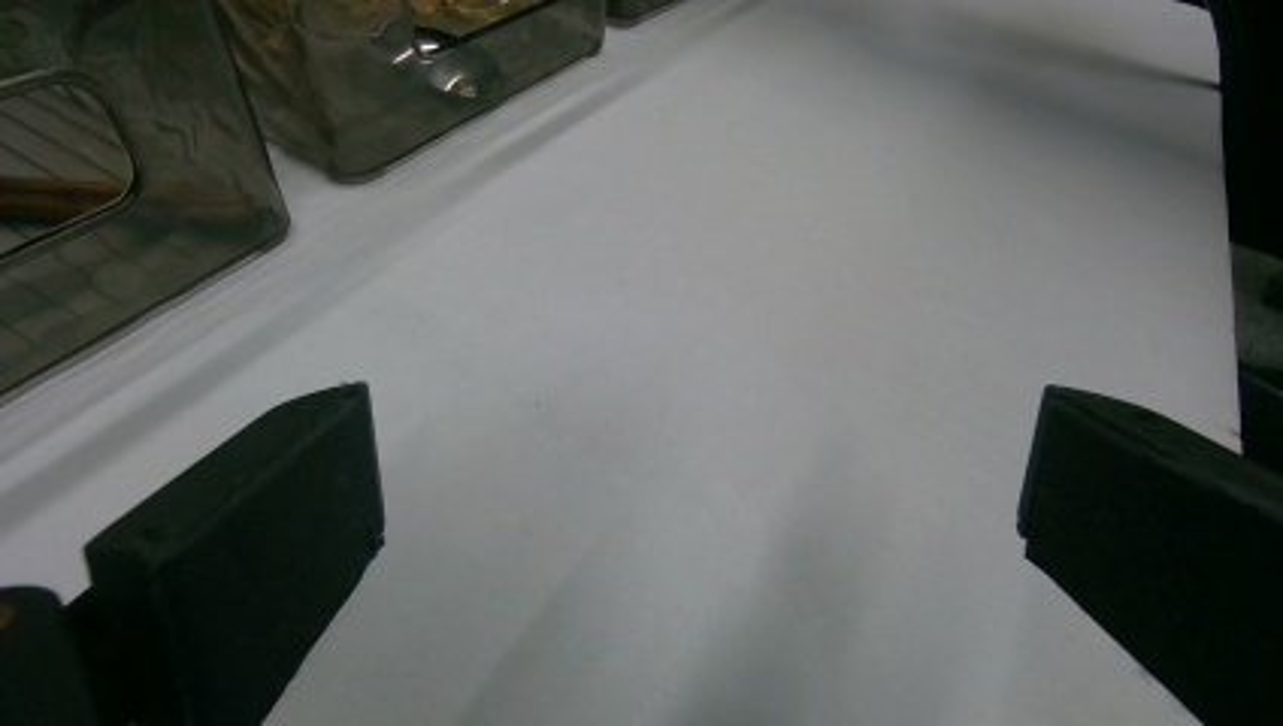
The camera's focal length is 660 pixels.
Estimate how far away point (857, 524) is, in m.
0.153
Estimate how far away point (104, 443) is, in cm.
14.7
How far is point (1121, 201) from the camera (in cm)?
26.2
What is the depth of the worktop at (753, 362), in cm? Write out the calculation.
Real span ~ 32.6 cm
Opposite edges: (83, 362), (1233, 362)
Span in the image = 1233 - 83 = 1150 px
Distance from the camera = focal length * real span / span in the image = 660 * 32.6 / 1150 = 18.7 cm
